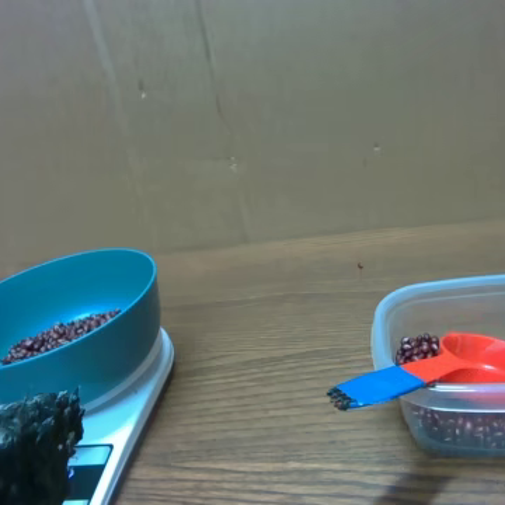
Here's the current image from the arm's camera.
(1) How much more must the gripper move forward for its fingers to be level with the blue bowl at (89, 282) in cm? A rough figure will do. Number only.
Solution: 30
(2) How much more must the gripper move forward for its fingers to be level with the white scale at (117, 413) in cm? A rough figure will do. Number only.
Solution: 19
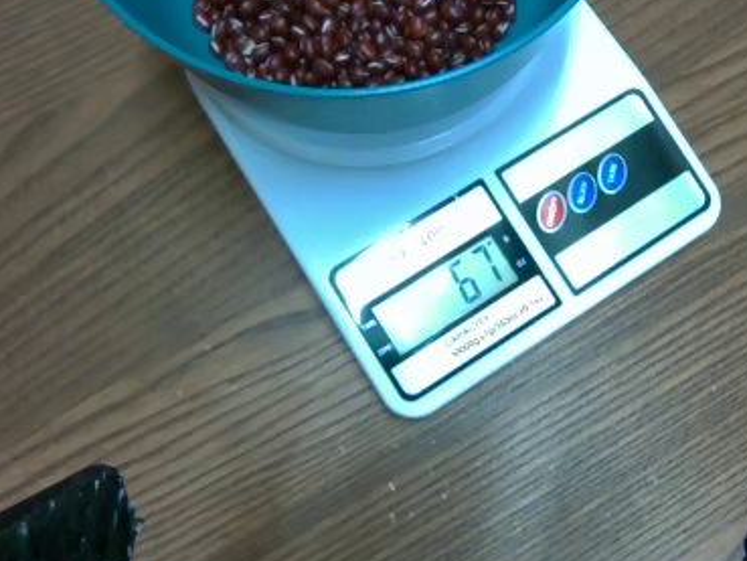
(3) How much more must the gripper move forward for its fingers to be level with the display at (472, 278) in cm? A rough figure will do. Number only.
Solution: 14
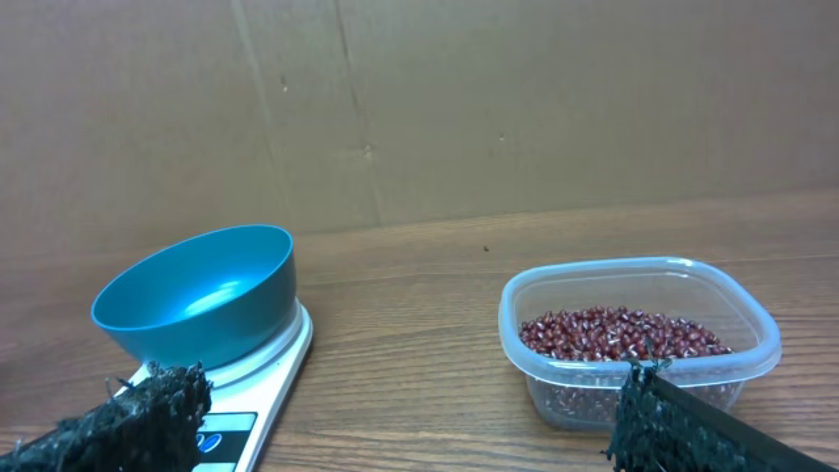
(4) How much more must the gripper move forward for its fingers to be level with the blue bowl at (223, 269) in cm? A rough figure will do. Number only.
Solution: 32
